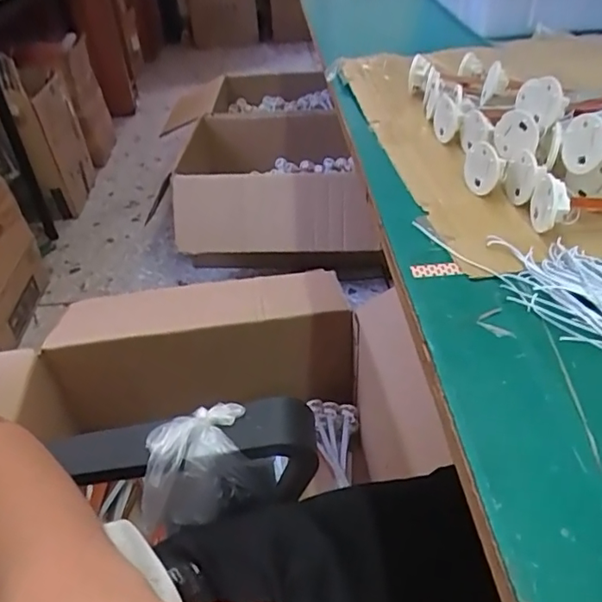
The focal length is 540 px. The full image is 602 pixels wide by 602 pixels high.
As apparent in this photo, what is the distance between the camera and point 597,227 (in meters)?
0.38

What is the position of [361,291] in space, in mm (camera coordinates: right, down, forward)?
(181, -30, 1618)

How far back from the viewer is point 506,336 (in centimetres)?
30.5

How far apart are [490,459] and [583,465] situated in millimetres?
40

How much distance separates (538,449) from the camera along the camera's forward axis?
249mm

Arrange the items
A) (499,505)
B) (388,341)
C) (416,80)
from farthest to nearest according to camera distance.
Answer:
(388,341), (416,80), (499,505)

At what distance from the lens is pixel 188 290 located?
1163 millimetres

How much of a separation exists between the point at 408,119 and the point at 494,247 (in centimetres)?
27.4

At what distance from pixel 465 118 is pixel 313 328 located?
608mm

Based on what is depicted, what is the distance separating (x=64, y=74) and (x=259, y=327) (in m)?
1.94

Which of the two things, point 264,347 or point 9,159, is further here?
point 9,159

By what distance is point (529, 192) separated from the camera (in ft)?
1.25

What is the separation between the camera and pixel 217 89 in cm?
261.1

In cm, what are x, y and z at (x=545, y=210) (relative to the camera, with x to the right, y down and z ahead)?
(16.1, -5.9, 35.8)

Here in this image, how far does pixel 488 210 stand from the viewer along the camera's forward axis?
0.40 metres

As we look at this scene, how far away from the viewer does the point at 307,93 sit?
2.54 m

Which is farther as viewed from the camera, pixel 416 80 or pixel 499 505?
pixel 416 80

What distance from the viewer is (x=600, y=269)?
1.101 feet

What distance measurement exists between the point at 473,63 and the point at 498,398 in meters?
0.47

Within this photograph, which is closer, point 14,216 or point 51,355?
point 51,355

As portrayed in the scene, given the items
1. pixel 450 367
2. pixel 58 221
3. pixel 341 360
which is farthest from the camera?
pixel 58 221

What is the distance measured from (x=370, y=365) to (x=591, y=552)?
2.650ft

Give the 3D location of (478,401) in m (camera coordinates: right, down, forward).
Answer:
(0.089, 0.050, 0.273)
